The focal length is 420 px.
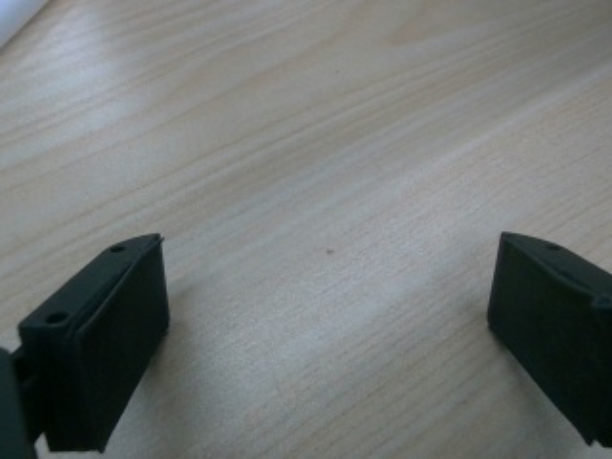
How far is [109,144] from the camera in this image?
128 mm

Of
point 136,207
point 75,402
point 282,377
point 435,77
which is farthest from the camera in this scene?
point 435,77

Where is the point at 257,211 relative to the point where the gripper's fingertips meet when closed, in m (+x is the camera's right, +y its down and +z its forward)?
(-0.021, -0.013, 0.005)

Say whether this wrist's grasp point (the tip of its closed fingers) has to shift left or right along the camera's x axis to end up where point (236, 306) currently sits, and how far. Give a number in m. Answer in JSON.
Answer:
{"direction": "left", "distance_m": 0.025}

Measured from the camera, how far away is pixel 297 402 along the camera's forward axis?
0.310ft

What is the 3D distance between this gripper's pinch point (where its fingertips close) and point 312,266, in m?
0.007

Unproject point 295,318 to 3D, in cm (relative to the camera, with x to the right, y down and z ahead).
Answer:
(-0.3, 2.2, 10.4)

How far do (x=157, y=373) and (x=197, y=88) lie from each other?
0.09 meters

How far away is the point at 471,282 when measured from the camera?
0.11m

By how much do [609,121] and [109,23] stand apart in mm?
182

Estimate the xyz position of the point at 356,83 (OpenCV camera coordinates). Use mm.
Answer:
(18, -51, 144)

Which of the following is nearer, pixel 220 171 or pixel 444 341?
pixel 444 341

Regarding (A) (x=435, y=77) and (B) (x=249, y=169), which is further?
(A) (x=435, y=77)

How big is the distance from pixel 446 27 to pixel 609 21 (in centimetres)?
6.6

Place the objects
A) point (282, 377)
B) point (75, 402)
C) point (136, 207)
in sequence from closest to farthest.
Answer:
1. point (75, 402)
2. point (282, 377)
3. point (136, 207)

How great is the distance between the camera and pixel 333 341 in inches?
3.99

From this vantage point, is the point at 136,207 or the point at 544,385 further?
the point at 136,207

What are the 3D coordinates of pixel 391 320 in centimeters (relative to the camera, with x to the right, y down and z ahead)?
(2.1, 2.3, 10.4)

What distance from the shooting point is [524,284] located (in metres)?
0.08

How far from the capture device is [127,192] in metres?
0.12

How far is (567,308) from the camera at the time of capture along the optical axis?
0.229ft

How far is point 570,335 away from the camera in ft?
0.23

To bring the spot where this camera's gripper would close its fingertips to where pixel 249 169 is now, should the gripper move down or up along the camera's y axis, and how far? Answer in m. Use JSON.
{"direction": "up", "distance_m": 0.026}

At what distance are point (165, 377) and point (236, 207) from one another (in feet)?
0.16

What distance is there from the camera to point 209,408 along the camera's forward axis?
0.306ft

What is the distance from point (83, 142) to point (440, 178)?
0.11 metres

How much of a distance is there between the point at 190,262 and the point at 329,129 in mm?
61
